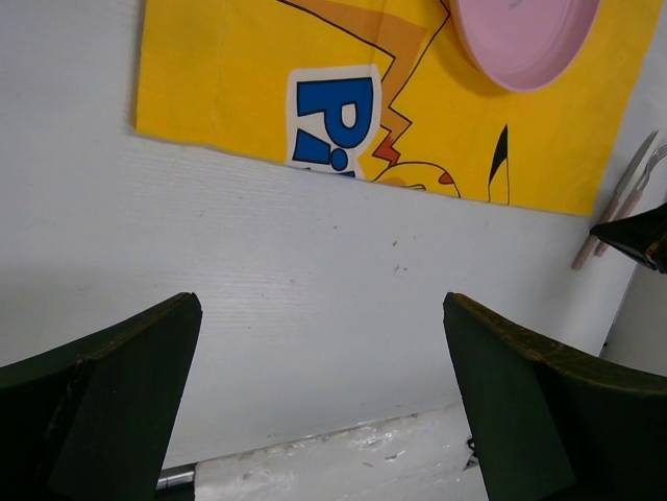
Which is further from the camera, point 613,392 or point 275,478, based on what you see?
point 275,478

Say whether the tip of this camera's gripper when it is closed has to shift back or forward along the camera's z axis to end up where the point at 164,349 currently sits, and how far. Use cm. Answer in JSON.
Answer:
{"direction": "back", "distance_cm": 3.1}

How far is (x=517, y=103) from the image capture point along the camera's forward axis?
0.407 metres

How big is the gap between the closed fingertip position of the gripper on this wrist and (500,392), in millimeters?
70

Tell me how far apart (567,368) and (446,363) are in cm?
43.7

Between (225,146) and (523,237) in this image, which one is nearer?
(225,146)

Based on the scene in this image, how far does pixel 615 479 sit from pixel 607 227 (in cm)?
59.7

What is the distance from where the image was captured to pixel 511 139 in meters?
0.419

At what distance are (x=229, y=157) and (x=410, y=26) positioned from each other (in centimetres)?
17.5

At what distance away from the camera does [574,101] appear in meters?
0.454

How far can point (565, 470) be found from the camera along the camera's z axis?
73 millimetres

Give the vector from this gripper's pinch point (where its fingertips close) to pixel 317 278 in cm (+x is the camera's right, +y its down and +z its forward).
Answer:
(-1.1, 0.2, 20.0)

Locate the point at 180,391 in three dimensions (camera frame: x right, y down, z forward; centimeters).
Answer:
(-5.0, 4.4, 13.1)

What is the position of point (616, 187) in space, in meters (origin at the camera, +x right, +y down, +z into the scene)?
(0.399, -0.098, 0.575)

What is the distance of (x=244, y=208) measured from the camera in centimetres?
29.5

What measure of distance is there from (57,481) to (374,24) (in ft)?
1.045

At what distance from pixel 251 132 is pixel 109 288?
0.139m

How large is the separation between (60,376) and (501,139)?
42.6 centimetres

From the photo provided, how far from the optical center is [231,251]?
11.82 inches

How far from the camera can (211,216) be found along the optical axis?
284 mm

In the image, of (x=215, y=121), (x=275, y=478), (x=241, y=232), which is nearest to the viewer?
(x=215, y=121)

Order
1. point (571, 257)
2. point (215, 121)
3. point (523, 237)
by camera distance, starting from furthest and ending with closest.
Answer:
point (571, 257), point (523, 237), point (215, 121)

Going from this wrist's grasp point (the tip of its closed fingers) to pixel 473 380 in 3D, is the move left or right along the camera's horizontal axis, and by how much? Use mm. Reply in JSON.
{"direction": "right", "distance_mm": 46}

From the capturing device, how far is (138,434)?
10.3 cm

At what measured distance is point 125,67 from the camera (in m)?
0.229

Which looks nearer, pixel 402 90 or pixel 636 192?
pixel 402 90

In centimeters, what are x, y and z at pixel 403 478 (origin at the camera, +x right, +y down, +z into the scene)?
(8.6, 28.5, 51.9)
